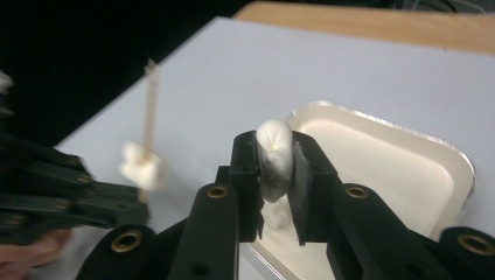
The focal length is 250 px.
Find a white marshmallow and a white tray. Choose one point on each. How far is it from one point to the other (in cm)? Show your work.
White marshmallow: pixel (273, 132), depth: about 10.3 cm
White tray: pixel (387, 158), depth: about 21.1 cm
Difference across the image: about 10.8 cm
Depth difference = 21.1 - 10.3 = 10.8 cm
Distance = sqrt(difference across the image^2 + depth difference^2) = sqrt(10.8^2 + 10.8^2) = 15.3 cm
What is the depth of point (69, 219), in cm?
16.7
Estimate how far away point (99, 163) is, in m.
0.348
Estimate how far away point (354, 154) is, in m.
0.224
